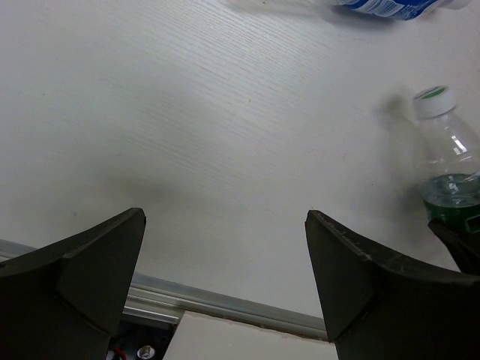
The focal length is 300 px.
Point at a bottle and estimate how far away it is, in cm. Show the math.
Location: (447, 149)
Endpoints: (446, 86), (447, 226)
Span in pixels = √((447 − 446)² + (226 − 86)²) = 140 px
Physical span ≈ 14.6 cm
Distance = focal length × physical span / span in pixels = 300 × 14.6 / 140 = 31.3 cm
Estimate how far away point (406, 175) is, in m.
0.342
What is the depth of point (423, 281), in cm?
5.8
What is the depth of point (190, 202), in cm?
30.0
